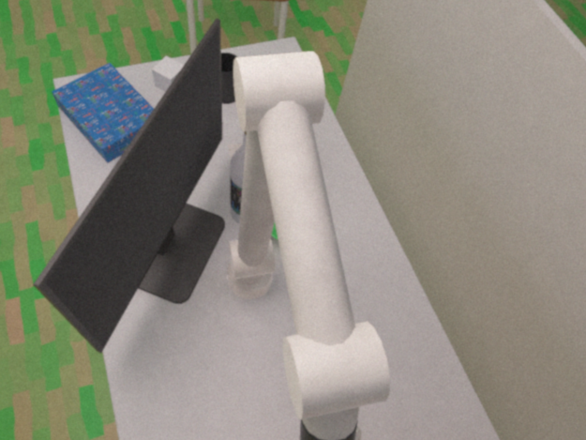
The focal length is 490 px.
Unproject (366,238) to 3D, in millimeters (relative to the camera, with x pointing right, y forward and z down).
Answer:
(164, 1104, 42)

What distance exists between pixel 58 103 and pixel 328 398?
1.050 m

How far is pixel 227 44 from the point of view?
239.8 centimetres

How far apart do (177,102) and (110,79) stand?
509 millimetres

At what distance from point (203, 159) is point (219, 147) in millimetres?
172

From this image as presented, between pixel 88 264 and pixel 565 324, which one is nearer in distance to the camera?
pixel 88 264

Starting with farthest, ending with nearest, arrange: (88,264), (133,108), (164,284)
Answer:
(133,108)
(164,284)
(88,264)

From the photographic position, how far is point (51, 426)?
150.2 cm

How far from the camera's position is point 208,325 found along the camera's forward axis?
968 mm

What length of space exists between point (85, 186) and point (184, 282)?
1.094 ft

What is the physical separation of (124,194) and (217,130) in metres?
0.376

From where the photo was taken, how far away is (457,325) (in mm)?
1387

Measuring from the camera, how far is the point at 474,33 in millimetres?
1027

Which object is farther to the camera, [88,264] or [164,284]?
[164,284]

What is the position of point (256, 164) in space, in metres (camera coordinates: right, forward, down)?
(-0.044, 0.574, -0.065)

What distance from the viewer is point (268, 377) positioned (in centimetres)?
93.2

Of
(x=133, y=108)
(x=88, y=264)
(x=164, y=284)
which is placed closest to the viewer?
(x=88, y=264)

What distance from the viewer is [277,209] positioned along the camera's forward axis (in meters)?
0.453

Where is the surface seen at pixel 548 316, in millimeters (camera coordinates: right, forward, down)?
(534, 1035, 202)

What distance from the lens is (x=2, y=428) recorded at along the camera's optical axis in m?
1.483

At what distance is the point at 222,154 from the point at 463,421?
77.0 centimetres

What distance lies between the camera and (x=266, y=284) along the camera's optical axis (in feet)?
3.235
